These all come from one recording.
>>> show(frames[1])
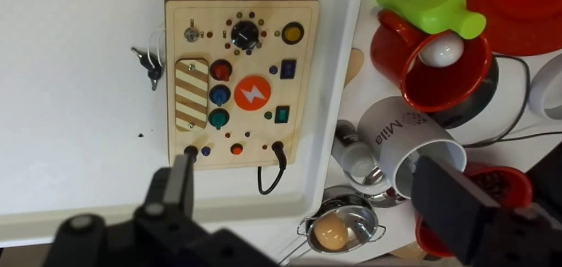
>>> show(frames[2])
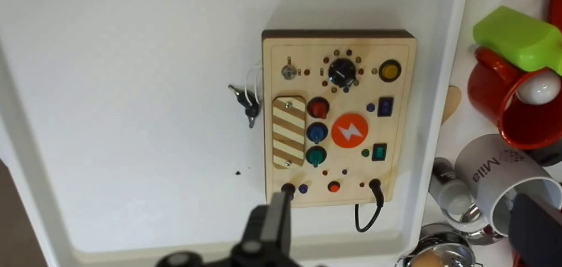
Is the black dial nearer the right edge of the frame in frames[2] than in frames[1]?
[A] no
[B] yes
B
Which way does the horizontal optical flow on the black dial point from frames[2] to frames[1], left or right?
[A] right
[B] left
B
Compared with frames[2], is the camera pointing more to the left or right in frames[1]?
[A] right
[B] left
A
